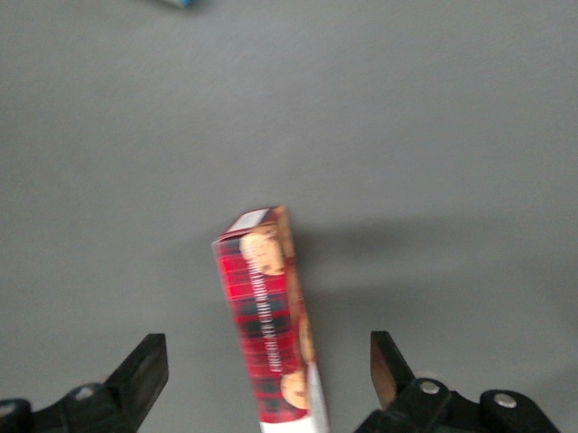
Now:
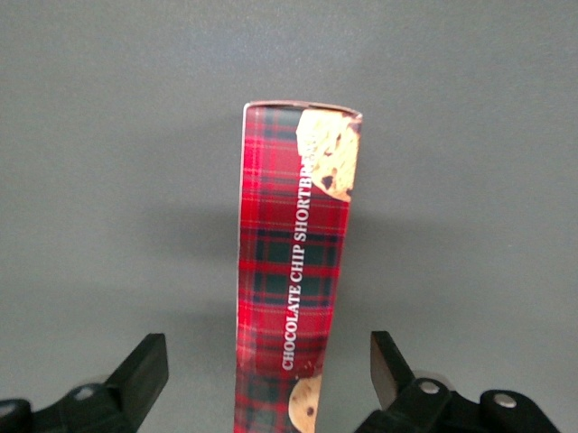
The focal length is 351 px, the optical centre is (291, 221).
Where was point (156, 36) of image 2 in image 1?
[165, 191]
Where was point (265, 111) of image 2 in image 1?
[223, 242]
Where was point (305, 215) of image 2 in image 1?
[259, 287]
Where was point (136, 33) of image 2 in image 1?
[154, 193]
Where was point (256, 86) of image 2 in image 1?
[230, 202]
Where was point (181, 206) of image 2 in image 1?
[206, 285]
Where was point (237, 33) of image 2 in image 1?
[211, 176]
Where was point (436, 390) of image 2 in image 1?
on the gripper
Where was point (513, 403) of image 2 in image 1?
on the gripper
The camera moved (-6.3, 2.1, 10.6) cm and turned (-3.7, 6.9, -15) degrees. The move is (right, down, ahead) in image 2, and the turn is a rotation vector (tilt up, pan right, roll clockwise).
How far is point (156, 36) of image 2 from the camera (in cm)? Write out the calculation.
In image 1: (165, 191)
Lens distortion: small
Without the rotation = (165, 191) rotated by (3.7, -6.9, 15) degrees = (130, 127)
Disparity in y = 127 - 36 = 91 px
Pixels from centre = 127 - 221 = -94 px
Depth = (focal length · move down - pixels from centre · move ahead) / disparity = (351 · 2.1 - (-94) · 10.6) / 91 = (737.1 - (-996.4)) / 91 = 1733.5 / 91 = 19.0 cm
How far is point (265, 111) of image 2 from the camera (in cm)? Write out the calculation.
In image 1: (223, 242)
Lens distortion: small
Without the rotation = (223, 242) rotated by (3.7, -6.9, 15) degrees = (178, 195)
Disparity in x = 178 - 265 = -87 px
Pixels from centre = 178 - 291 = -113 px
Depth = (focal length · move right - pixels from centre · move ahead) / disparity = (351 · (-6.3) - (-113) · 10.6) / (-87) = (-2211.3 - (-1197.8)) / (-87) = -1013.5 / (-87) = 11.6 cm
